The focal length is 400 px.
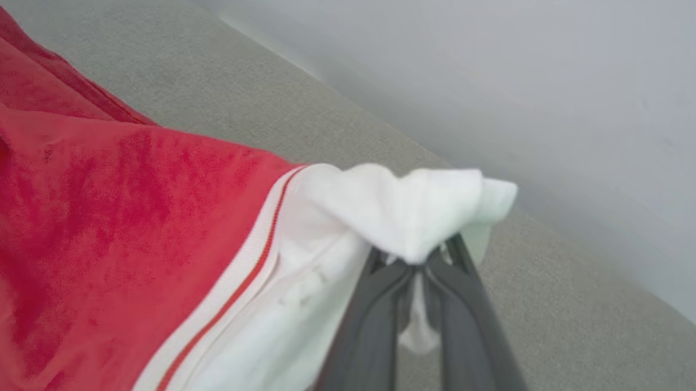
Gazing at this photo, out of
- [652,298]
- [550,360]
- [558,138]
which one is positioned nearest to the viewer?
[550,360]

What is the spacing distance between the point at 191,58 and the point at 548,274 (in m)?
0.475

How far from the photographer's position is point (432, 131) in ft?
2.087

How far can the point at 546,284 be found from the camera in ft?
1.260

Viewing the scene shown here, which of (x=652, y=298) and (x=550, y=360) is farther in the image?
(x=652, y=298)

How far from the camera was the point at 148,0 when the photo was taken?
21.99 inches

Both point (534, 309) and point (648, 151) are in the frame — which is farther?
point (648, 151)

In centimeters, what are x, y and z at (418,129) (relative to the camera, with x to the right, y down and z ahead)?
(11.7, -11.0, 64.8)

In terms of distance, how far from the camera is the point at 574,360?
1.119 ft

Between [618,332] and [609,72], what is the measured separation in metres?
0.285

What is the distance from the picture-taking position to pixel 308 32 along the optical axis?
25.92 inches

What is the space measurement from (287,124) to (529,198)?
39.1 centimetres

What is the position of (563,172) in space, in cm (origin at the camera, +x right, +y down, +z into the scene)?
(30.8, -3.4, 53.1)

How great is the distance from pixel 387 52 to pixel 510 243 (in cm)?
33.9

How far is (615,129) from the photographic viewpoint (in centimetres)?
44.4

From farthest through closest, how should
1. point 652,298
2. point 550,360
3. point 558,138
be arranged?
1. point 558,138
2. point 652,298
3. point 550,360

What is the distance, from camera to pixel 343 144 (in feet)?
1.480

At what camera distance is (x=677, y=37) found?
13.54 inches

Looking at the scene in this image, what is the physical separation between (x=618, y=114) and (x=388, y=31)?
0.324 metres

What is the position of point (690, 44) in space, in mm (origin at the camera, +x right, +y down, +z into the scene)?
(340, -152, 340)

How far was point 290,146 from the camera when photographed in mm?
434

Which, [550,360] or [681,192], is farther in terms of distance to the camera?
[681,192]

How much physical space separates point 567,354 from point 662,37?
33.3 centimetres
